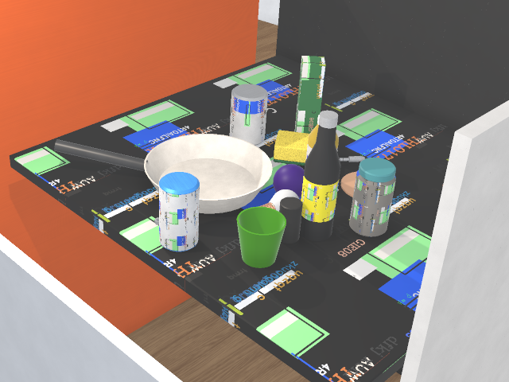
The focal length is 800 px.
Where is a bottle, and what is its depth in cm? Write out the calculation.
Position in the image: (320, 181)
Endpoints: (303, 173), (339, 177)
Size in pixels = √((339 − 303)² + (177 − 173)²) = 36 px
Actual size ≈ 6.0 cm
Distance = focal length × actual size / size in pixels = 800 × 6.0 / 36 = 133.3 cm
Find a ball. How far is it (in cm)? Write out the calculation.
Position in the image: (289, 178)
Endpoints: (286, 188), (291, 164)
Size in pixels = √((291 − 286)² + (188 − 164)²) = 25 px
Actual size ≈ 4.7 cm
Distance = focal length × actual size / size in pixels = 800 × 4.7 / 25 = 150.4 cm
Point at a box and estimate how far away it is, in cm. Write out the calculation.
Position in the image: (309, 93)
Endpoints: (306, 132), (314, 57)
Size in pixels = √((314 − 306)² + (132 − 57)²) = 75 px
Actual size ≈ 15.8 cm
Distance = focal length × actual size / size in pixels = 800 × 15.8 / 75 = 168.5 cm
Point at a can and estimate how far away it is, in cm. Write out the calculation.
Position in the image: (248, 113)
Endpoints: (246, 141), (250, 85)
Size in pixels = √((250 − 246)² + (141 − 85)²) = 56 px
Actual size ≈ 11.5 cm
Distance = focal length × actual size / size in pixels = 800 × 11.5 / 56 = 164.3 cm
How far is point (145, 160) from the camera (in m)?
1.501
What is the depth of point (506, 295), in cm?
111.7
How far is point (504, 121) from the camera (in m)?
0.844
